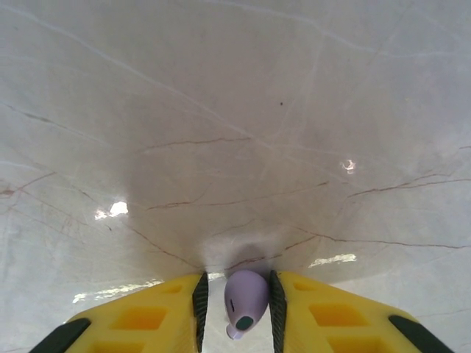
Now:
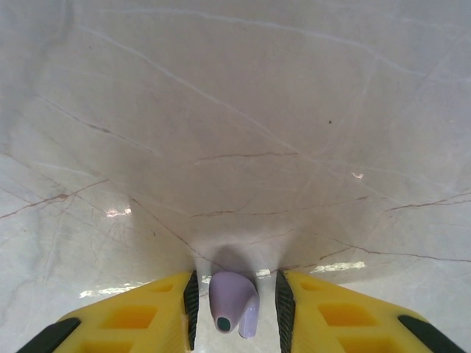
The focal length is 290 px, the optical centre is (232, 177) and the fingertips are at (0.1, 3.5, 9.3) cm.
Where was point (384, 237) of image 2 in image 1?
[349, 224]
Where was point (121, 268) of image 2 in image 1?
[80, 266]
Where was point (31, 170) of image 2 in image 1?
out of view
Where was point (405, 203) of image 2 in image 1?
[367, 187]
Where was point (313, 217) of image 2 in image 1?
[274, 205]
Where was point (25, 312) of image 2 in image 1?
out of view
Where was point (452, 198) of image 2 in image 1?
[415, 180]
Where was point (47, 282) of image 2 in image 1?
[3, 284]
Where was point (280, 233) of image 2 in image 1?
[241, 223]
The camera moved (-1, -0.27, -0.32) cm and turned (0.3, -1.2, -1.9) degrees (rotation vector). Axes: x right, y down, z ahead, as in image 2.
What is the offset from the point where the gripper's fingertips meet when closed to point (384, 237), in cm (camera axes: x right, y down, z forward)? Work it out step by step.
In image 1: (349, 224)
Lens distortion: small
Without the rotation = (349, 224) rotated by (-0.3, 1.2, 1.9) degrees = (355, 230)
Disparity in x = 355 - 384 = -29 px
Pixels from centre = 355 - 232 = 123 px
Depth = (focal length × move right - pixels from centre × move ahead) / disparity = (290 × (-1) - 123 × (-0.32)) / (-29) = (-290 - (-39.36)) / (-29) = -250.64 / (-29) = 8.6 cm
Right of the camera = (x - centre x) × depth / focal length = (384 - 232) × 8.6 / 290 = 4.5 cm
Down from the camera = (y - centre y) × depth / focal length = (237 - 177) × 8.6 / 290 = 1.8 cm
From the fingertips = (right, down, depth) - fingertips = (4.5, 1.8, 8.6) - (0.1, 3.5, 9.3) = (4.4, -1.7, -0.7) cm
If I closed now, would that point be between the fingertips? maybe
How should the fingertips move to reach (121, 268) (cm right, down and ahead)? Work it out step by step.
In image 1: (80, 266)
Lens distortion: small
Without the rotation = (80, 266) rotated by (-0.3, 1.2, 1.9) degrees = (85, 262)
Disparity in x = 85 - 121 = -36 px
Pixels from centre = 85 - 232 = -147 px
Depth = (focal length × move right - pixels from centre × move ahead) / disparity = (290 × (-1) - (-147) × (-0.32)) / (-36) = (-290 - 47.04) / (-36) = -337.04 / (-36) = 9.4 cm
Right of the camera = (x - centre x) × depth / focal length = (121 - 232) × 9.4 / 290 = -3.6 cm
Down from the camera = (y - centre y) × depth / focal length = (268 - 177) × 9.4 / 290 = 2.9 cm
From the fingertips = (right, down, depth) - fingertips = (-3.6, 2.9, 9.4) - (0.1, 3.5, 9.3) = (-3.7, -0.6, 0.1) cm
If I closed now, would that point be between the fingertips? maybe
